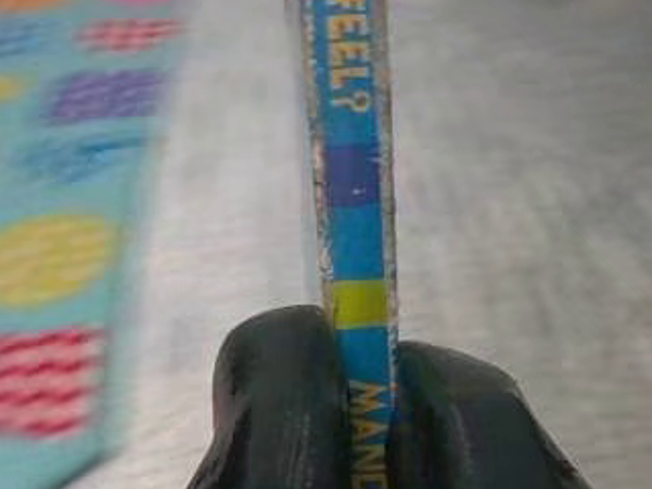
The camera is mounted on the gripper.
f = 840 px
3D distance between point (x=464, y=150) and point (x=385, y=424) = 74.4 cm
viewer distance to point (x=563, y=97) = 90.6 cm
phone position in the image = phone not found
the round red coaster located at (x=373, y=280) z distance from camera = not found
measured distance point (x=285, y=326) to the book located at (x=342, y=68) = 2.7 cm
